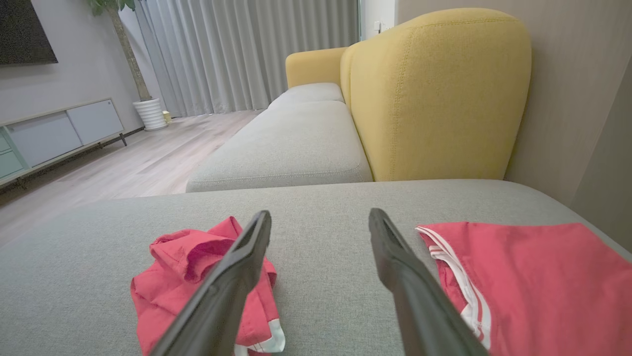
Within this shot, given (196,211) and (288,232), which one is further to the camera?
(196,211)

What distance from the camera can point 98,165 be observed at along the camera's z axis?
2080mm

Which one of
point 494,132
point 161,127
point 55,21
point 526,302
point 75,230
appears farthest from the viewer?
point 161,127

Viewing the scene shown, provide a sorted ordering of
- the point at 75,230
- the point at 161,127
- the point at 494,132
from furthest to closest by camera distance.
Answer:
1. the point at 161,127
2. the point at 494,132
3. the point at 75,230

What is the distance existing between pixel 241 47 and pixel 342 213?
3.824m

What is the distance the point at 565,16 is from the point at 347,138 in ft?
1.917

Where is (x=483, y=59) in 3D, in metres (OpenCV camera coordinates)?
(0.332, -0.275, 0.469)

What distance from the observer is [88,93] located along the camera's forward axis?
98.50 inches

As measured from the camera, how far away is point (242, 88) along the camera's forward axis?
3630mm

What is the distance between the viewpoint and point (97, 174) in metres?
1.875

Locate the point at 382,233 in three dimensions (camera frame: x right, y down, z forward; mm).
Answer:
(25, 14, 93)

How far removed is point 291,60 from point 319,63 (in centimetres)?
32.2

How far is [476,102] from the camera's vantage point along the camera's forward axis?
50.4 centimetres

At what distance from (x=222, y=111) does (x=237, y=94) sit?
0.378m

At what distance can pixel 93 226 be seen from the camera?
45.7cm

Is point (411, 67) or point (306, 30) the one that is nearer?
point (411, 67)

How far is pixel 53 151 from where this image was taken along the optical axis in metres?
1.872

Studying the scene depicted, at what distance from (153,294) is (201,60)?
4133 millimetres

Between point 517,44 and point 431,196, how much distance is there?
357 mm

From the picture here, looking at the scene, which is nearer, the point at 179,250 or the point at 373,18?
the point at 179,250

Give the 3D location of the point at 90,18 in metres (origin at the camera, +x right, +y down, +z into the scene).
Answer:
(-2.485, -1.976, 2.499)

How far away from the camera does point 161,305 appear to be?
21.4cm

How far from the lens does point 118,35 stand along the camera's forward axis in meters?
2.724
